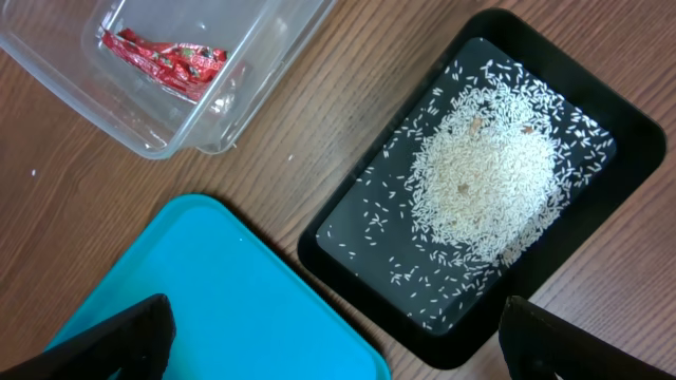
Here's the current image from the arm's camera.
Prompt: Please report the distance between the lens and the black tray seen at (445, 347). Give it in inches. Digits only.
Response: 13.2

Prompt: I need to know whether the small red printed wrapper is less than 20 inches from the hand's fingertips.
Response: Yes

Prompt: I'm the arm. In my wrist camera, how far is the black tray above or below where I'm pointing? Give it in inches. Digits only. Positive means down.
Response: +8.3

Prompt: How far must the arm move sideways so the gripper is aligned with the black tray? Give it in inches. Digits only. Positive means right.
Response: +4.2

